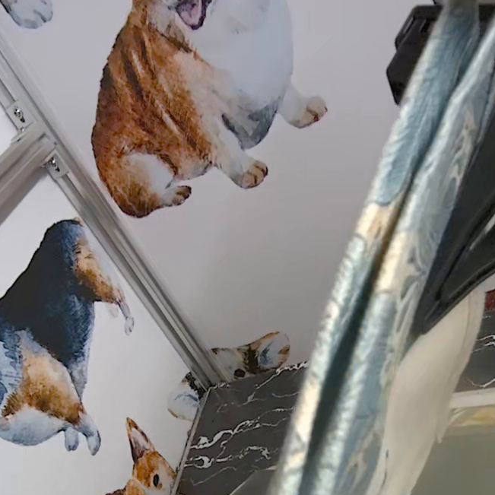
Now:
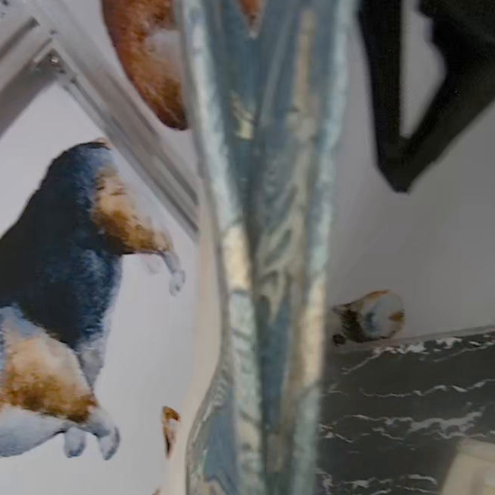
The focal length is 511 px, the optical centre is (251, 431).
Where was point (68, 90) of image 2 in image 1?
[57, 182]
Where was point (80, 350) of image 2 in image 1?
[71, 368]
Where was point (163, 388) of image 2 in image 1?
[125, 404]
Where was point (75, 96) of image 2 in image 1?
[61, 187]
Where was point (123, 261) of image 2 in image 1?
[95, 305]
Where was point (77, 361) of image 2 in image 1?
[70, 376]
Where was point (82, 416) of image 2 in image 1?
[75, 419]
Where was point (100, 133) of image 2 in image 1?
[76, 214]
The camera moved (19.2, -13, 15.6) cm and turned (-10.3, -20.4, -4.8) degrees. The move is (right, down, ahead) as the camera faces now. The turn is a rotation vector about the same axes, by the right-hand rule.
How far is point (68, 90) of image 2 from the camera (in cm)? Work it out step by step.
In image 1: (57, 182)
Lens distortion: small, but non-square pixels can throw off triangulation
Depth ≈ 49.8 cm
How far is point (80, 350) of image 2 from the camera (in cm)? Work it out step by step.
In image 1: (71, 368)
Lens distortion: small
With the camera's turn undone = (71, 368) rotated by (10.3, 20.4, 4.8) degrees = (266, 270)
Disparity in x = 266 - 80 = 186 px
Pixels from centre = 266 - 251 = 15 px
Depth = (focal length · move right - pixels from centre · move ahead) / disparity = (511 · 19.2 - 15 · 15.6) / 186 = (9811.2 - 234) / 186 = 9577.2 / 186 = 51.5 cm
